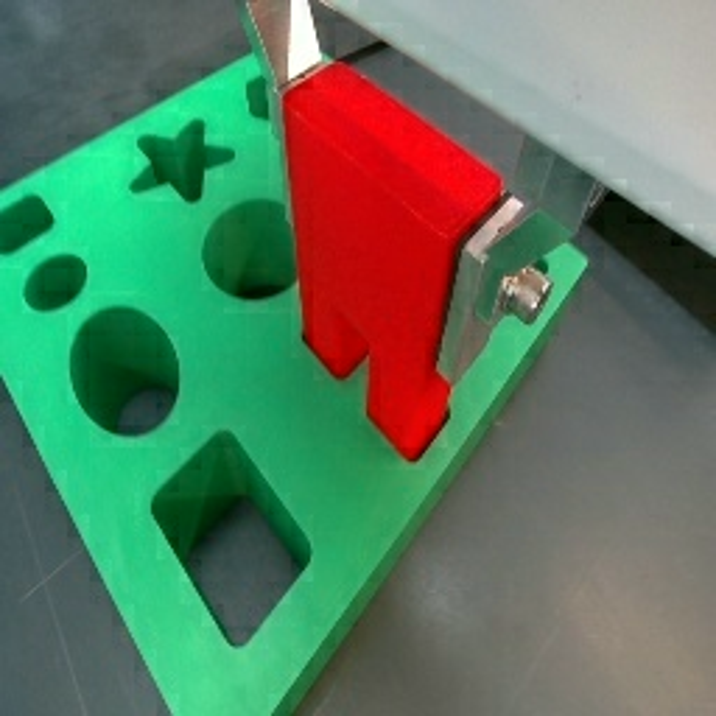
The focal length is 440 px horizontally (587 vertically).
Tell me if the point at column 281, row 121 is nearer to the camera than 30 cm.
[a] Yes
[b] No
[a] Yes

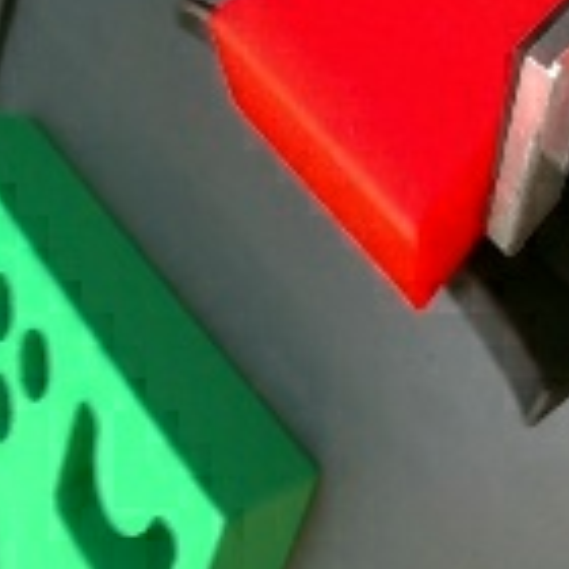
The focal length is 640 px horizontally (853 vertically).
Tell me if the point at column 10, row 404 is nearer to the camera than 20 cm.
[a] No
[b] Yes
[a] No

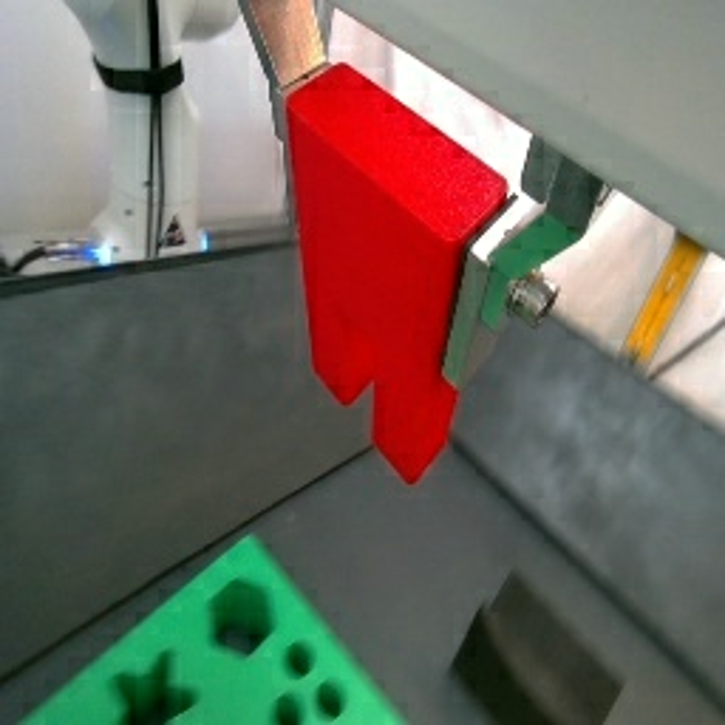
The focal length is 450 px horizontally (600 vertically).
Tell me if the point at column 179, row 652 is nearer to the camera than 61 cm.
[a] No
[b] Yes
[b] Yes

